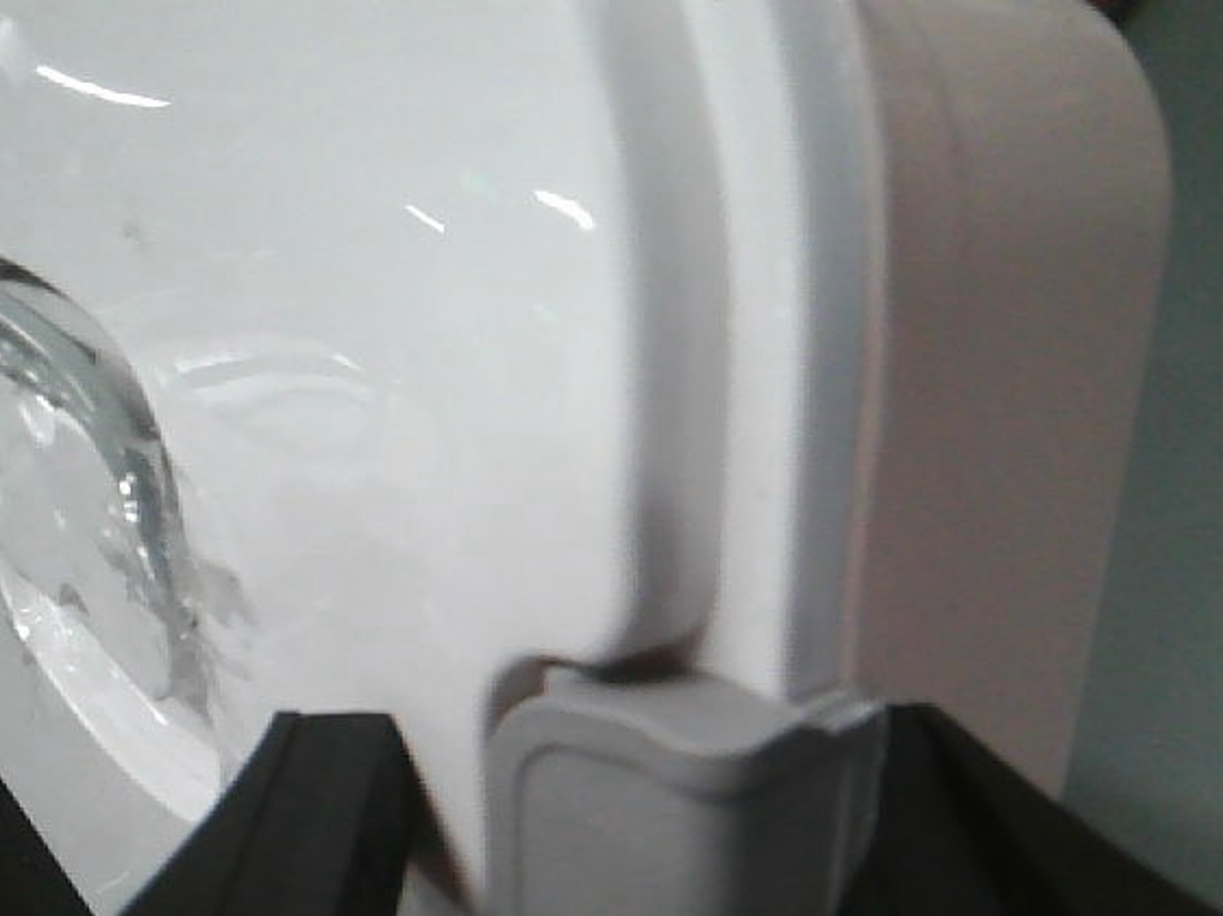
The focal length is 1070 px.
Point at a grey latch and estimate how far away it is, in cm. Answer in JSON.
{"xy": [682, 821], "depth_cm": 8.1}
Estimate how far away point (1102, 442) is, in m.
0.11
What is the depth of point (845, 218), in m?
0.08
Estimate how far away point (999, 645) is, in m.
0.11
